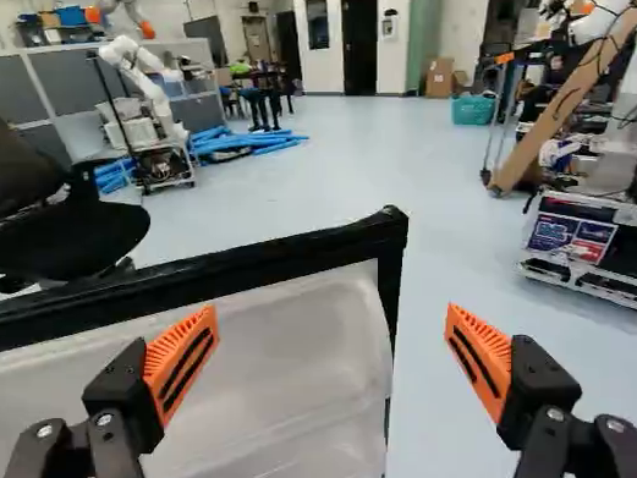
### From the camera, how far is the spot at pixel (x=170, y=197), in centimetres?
It's about 262.2 centimetres away.

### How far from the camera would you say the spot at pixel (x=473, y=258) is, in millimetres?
It's about 1505 millimetres away.

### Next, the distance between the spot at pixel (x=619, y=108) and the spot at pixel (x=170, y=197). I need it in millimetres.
Best guess: 2892 millimetres.

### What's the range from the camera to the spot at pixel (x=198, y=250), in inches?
That's 72.0 inches.

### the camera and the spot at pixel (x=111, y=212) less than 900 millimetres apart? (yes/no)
No.

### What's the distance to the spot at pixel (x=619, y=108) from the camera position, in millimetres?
Looks like 1009 millimetres.

